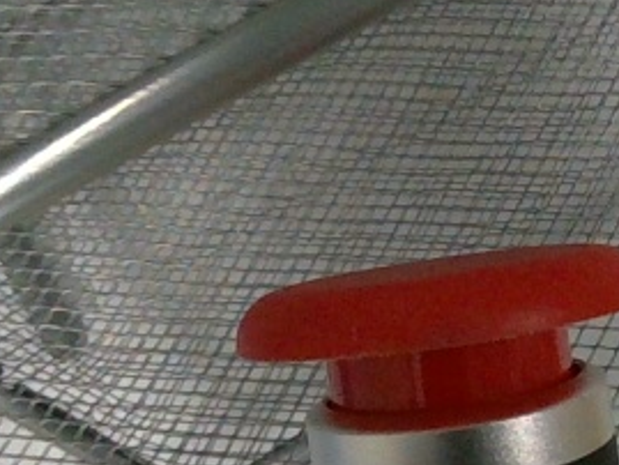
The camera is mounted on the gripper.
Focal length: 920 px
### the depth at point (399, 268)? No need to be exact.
8 centimetres

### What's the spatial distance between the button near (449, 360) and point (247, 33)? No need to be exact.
4 centimetres

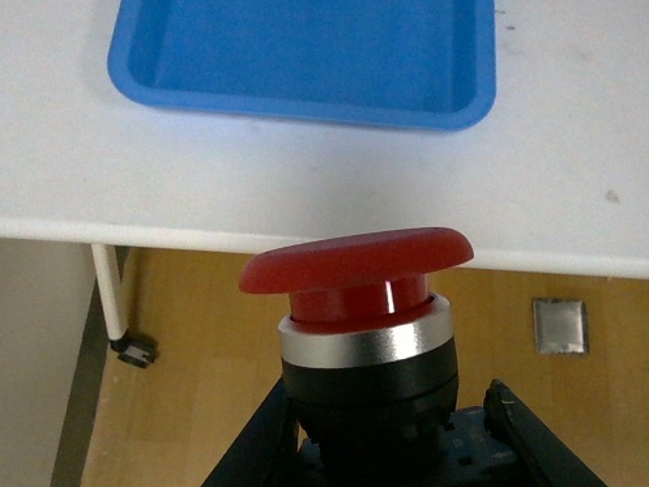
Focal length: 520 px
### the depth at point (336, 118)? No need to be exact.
36 centimetres

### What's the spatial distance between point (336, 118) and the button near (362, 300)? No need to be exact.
30 centimetres

